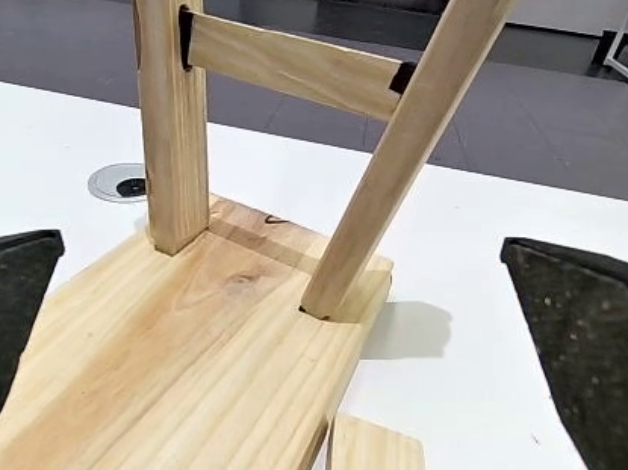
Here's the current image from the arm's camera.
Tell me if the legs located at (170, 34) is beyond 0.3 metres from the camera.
no
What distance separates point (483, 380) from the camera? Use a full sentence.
From the lens, point (483, 380) is about 0.244 metres away.
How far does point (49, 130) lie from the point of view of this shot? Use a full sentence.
In this image, the depth of point (49, 130) is roughly 0.390 metres.
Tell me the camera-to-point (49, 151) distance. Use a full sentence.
Point (49, 151) lies at roughly 0.362 metres from the camera.
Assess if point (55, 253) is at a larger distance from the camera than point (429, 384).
no
